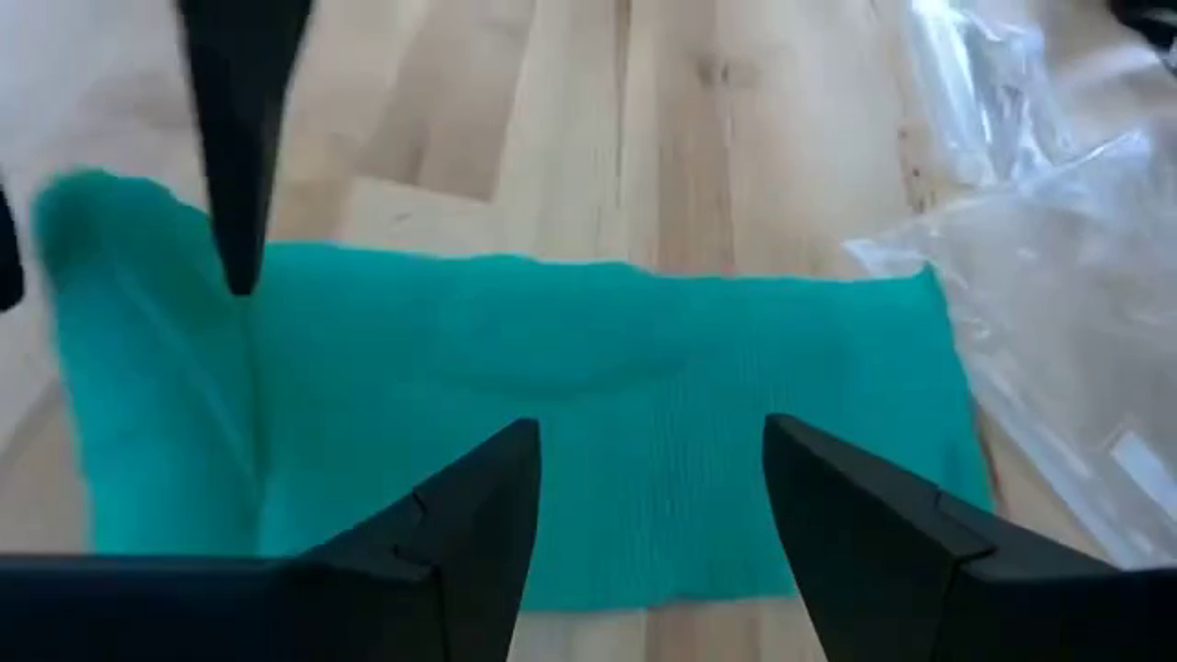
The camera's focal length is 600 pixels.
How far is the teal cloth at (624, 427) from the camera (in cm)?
16.8
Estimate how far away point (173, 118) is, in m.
0.190
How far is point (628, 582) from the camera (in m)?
0.152
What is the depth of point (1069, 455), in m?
0.206
